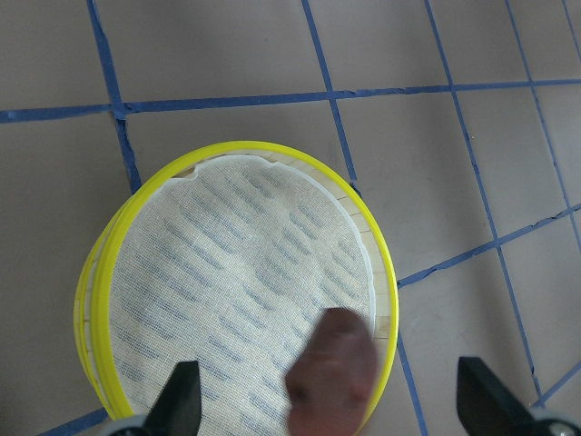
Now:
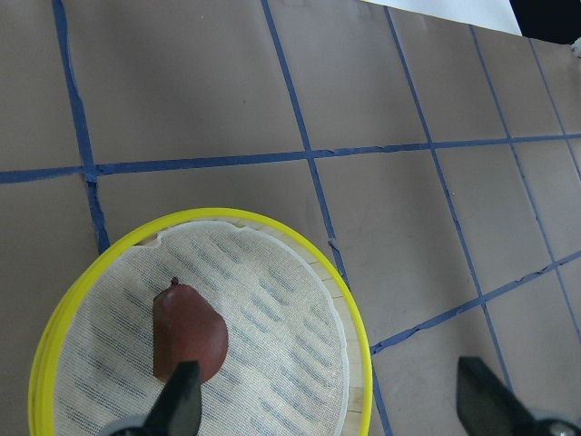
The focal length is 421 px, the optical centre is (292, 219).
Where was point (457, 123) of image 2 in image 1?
[479, 64]
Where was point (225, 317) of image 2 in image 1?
[259, 249]
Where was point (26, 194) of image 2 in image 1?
[58, 132]
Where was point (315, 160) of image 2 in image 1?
[337, 101]
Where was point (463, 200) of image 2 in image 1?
[482, 144]
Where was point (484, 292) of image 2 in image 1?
[499, 236]
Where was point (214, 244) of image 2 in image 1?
[247, 180]
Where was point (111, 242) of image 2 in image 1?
[144, 177]
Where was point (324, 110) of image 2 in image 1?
[346, 49]
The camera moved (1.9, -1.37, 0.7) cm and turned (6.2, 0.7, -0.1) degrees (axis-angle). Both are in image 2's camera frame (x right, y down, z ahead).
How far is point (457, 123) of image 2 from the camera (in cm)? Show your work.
In image 1: (479, 64)
Lens distortion: small
Corrected for the turn = (479, 64) rotated by (-6.2, -0.7, 0.1) degrees = (467, 115)
Parallax in x = 467 - 457 = 10 px
Pixels from centre = 467 - 292 = 175 px
Depth = (focal length * move right - pixels from centre * move ahead) / parallax = (421 * 1.9 - 175 * 0.7) / 10 = (799.9 - 122.5) / 10 = 677.4 / 10 = 67.7 cm
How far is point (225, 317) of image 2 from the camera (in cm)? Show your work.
In image 1: (259, 249)
Lens distortion: small
Corrected for the turn = (259, 249) rotated by (-6.2, -0.7, 0.1) degrees = (253, 295)
Parallax in x = 253 - 225 = 28 px
Pixels from centre = 253 - 292 = -39 px
Depth = (focal length * move right - pixels from centre * move ahead) / parallax = (421 * 1.9 - (-39) * 0.7) / 28 = (799.9 - (-27.3)) / 28 = 827.2 / 28 = 29.5 cm
